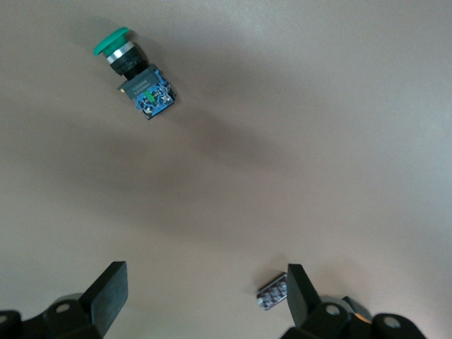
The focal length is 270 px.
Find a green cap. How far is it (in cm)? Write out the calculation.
Position in the image: (115, 40)
Opposite edges: (97, 54), (128, 30)
Apparent size = √((128 - 97)² + (54 - 30)²) = 39 px
Physical size ≈ 3.6 cm
Depth = focal length × physical size / apparent size = 270 × 3.6 / 39 = 24.9 cm
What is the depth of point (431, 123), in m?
0.317
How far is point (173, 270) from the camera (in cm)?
40.7
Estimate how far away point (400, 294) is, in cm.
46.4
